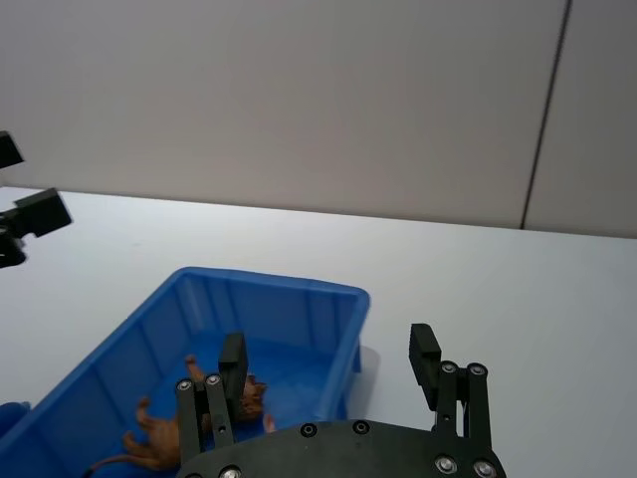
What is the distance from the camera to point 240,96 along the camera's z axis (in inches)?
20.95

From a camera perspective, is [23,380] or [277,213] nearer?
[23,380]

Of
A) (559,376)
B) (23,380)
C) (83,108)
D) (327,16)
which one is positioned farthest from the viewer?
(83,108)

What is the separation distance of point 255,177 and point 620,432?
1.636 feet

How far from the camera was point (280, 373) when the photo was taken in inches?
13.14

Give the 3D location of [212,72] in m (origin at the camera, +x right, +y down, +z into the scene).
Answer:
(-0.142, -0.226, 0.527)

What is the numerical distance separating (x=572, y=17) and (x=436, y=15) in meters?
0.13

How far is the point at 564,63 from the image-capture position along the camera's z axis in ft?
1.32

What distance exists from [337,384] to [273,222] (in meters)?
0.35

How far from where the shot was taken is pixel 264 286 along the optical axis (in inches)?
12.85

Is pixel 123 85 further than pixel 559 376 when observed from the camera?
Yes

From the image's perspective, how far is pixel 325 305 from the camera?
0.32m

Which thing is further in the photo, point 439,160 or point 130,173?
point 130,173

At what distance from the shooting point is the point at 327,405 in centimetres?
22.6

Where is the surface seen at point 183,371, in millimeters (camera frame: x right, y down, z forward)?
(-117, 116, 341)

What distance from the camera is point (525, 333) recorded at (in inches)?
13.96

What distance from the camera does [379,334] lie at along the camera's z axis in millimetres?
367

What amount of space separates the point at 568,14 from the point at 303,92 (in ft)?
0.97

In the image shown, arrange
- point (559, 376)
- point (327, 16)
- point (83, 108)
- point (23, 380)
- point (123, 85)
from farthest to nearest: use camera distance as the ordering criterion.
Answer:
point (83, 108) > point (123, 85) > point (327, 16) > point (23, 380) > point (559, 376)

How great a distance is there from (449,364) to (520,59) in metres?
0.40

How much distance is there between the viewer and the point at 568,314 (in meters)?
0.37

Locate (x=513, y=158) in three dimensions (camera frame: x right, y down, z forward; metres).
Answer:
(0.234, -0.096, 0.467)

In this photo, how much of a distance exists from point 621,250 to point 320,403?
0.41 meters
